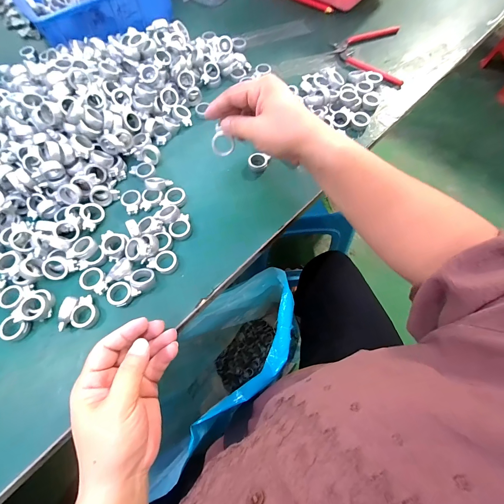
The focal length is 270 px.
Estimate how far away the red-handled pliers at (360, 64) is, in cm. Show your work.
Edges: (333, 45), (403, 84)
Physical size parallel to the image plane: about 13.2 cm
Size in pixels = sqrt((403 - 333)^2 + (84 - 45)^2) = 80 px
Depth = focal length * physical size / size in pixels = 270 * 13.2 / 80 = 44.5 cm
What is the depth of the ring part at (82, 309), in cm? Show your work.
Edges: (87, 295), (87, 328)
Physical size parallel to the image plane: about 3.5 cm
Size in pixels = 328 - 295 = 33 px
Depth = focal length * physical size / size in pixels = 270 * 3.5 / 33 = 28.6 cm
